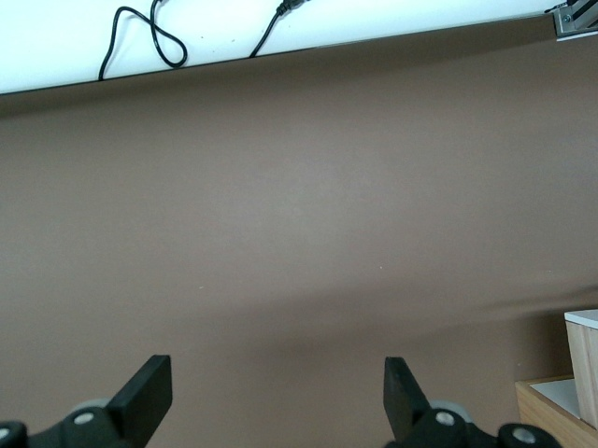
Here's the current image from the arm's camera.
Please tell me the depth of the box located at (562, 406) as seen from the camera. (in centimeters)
46.5 cm
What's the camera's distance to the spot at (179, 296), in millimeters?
554 mm
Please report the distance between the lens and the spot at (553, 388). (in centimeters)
50.9 cm
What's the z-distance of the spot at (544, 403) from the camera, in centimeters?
47.8 cm
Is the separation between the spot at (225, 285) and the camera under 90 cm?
yes
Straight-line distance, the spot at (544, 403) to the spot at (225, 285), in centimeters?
46.9 cm
